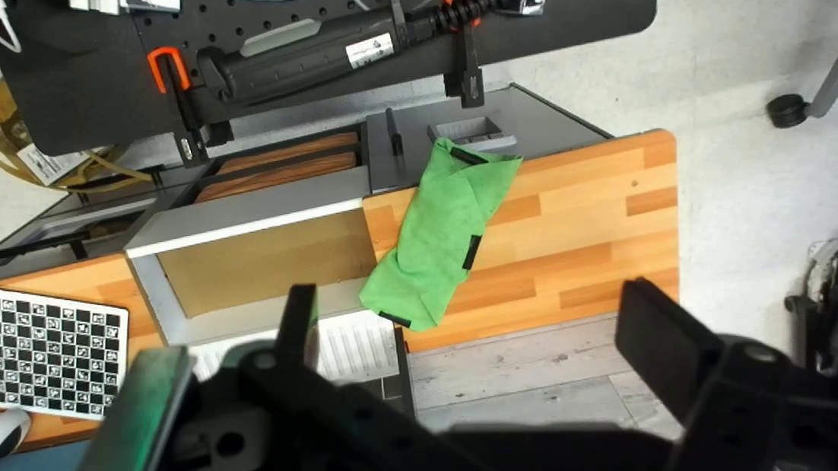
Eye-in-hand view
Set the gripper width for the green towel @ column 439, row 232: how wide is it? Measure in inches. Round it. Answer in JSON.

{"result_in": 4}

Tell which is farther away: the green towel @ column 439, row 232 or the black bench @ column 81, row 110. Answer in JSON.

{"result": "green towel"}

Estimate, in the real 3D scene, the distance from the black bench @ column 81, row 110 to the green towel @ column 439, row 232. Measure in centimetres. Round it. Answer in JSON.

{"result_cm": 44}

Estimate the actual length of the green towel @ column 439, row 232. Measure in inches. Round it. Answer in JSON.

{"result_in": 10}

